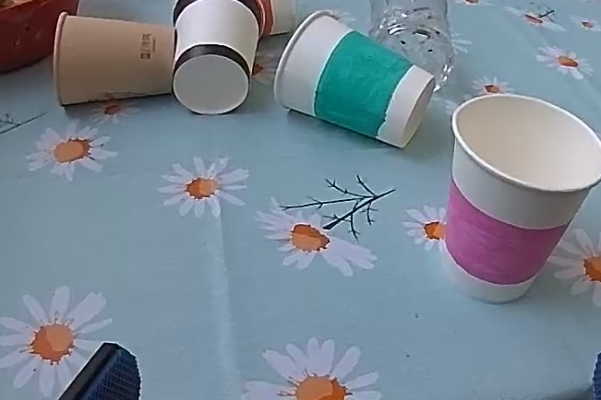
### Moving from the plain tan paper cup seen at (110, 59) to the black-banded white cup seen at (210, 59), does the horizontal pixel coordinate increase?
Yes.

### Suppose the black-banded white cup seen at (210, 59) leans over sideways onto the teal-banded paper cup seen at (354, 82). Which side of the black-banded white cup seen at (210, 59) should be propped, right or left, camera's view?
Right.

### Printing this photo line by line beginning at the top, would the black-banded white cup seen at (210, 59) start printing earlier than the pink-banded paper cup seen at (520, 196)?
Yes.

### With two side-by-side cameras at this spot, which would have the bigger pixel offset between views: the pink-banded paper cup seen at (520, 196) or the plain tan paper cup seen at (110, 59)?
The pink-banded paper cup.

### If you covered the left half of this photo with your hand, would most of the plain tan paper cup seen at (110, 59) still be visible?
No.

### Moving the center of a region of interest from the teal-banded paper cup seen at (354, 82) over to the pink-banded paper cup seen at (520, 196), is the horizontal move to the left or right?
Right.

